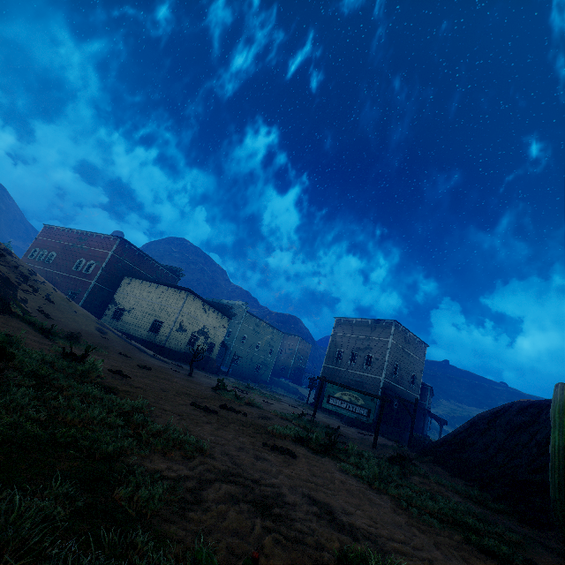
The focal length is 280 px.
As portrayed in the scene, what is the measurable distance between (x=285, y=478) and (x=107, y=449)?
8.37 feet

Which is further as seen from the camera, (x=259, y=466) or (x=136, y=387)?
(x=136, y=387)

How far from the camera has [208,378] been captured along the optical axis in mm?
20094

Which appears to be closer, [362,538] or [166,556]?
[166,556]

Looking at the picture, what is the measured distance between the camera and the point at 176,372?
49.6ft

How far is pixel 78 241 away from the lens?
3675 cm

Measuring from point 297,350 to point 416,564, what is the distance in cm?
6945

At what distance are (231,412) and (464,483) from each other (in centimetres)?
829

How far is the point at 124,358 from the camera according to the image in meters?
13.1

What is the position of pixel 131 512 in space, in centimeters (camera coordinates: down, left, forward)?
(174, 114, 213)

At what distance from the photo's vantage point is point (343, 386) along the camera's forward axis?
1365 cm

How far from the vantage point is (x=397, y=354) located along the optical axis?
30.1m

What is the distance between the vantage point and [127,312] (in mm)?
31922

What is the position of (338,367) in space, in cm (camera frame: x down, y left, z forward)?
(980, -645, 3250)

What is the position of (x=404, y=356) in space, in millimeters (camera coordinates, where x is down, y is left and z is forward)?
(8085, -13410, 30984)

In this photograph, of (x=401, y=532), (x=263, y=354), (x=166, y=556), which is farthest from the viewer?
(x=263, y=354)

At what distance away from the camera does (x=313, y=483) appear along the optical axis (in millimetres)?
4539

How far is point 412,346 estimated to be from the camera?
32.2 meters

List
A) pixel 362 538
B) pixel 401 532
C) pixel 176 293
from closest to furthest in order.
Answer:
pixel 362 538
pixel 401 532
pixel 176 293

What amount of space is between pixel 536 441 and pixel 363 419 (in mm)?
6011

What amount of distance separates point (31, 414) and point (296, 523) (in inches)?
126

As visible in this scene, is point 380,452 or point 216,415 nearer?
point 216,415

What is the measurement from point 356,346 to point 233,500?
30.8 m
